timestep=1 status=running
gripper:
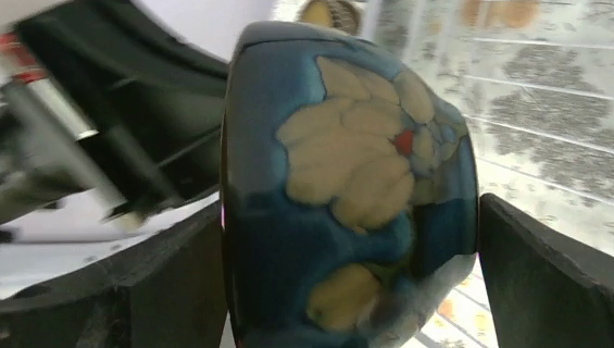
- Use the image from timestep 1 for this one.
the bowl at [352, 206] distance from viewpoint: 10.5 cm
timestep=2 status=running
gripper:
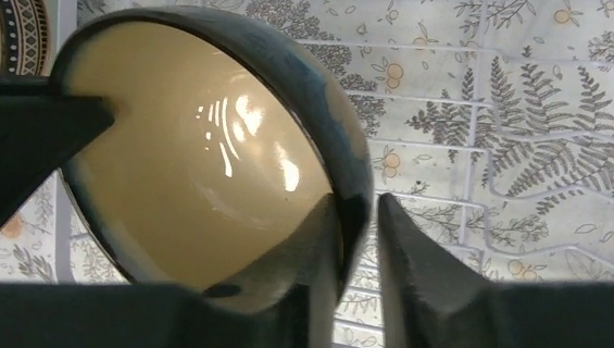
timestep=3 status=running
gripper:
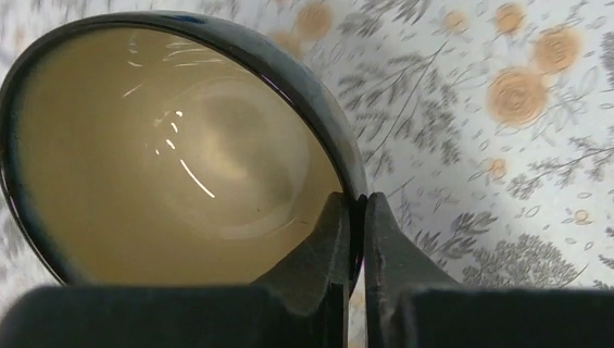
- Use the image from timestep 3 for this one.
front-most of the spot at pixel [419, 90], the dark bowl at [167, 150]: The dark bowl at [167, 150]
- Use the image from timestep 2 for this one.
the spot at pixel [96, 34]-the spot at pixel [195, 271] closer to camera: The spot at pixel [96, 34]
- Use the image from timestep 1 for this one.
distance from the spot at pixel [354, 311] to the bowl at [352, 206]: 2.4 cm
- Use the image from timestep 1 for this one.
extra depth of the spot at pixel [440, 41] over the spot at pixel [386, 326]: 29.7 cm
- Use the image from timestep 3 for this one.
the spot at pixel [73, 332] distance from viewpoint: 3.5 cm
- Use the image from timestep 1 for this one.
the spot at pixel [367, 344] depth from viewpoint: 11.3 cm
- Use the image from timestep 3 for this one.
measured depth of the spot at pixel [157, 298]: 3.7 cm
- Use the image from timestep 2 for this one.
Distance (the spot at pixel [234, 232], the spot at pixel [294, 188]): 3.3 cm
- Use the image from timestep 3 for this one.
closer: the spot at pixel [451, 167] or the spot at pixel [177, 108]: The spot at pixel [177, 108]
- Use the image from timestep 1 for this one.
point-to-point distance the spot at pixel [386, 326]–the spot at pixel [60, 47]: 16.7 cm
